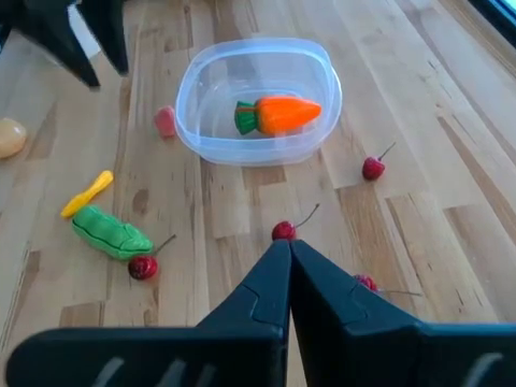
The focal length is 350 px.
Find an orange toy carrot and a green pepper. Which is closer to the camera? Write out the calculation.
Orange toy carrot: pixel (280, 113), depth ≈ 37.8 cm
Green pepper: pixel (113, 235), depth ≈ 31.5 cm
Depths: 31.5 < 37.8
Closer: green pepper
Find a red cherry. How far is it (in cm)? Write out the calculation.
Position in the image: (143, 262)
Endpoints: (128, 267), (157, 267)
Size in the image = 157 - 128 = 29 px
Physical size ≈ 2.6 cm
Distance from the camera = focal length · physical size / size in the image = 350 · 2.6 / 29 = 31.4 cm
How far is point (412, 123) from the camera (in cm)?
39.3
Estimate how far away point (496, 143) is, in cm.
36.5
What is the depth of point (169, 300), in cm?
30.9
